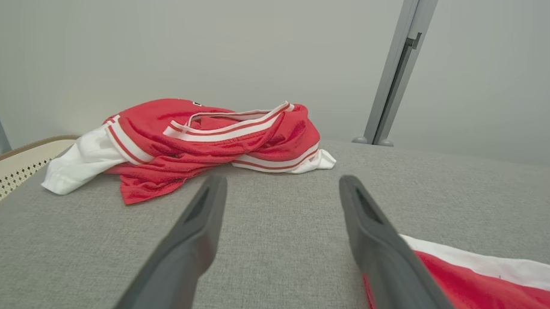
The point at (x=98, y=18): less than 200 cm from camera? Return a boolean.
true
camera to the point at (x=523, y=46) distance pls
about 59.6 cm
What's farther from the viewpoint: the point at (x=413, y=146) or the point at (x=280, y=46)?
the point at (x=413, y=146)
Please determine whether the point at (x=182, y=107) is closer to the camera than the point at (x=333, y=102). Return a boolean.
true
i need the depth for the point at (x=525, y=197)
about 34.4 cm
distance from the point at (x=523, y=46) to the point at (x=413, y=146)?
about 32.2 cm
